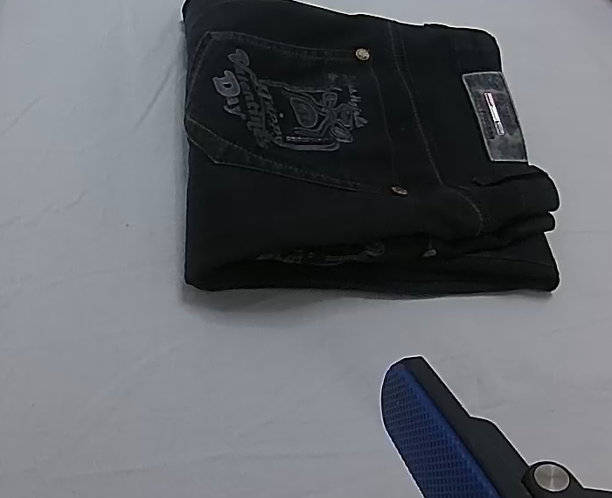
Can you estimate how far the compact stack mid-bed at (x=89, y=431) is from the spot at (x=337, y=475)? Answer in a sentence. They're about 13.0 cm apart.
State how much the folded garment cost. The photo can't show its price.
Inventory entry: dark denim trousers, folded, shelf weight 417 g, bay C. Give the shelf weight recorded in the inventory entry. The recorded shelf weight is 417 g.
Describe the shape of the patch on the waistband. The patch is rectangular.
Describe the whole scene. A folded pair of dark jeans lies on a plain white cloth surface, with a decorated back pocket and a waistband patch facing up. A black gripper finger with a blue textured pad reaches in from the lower right.
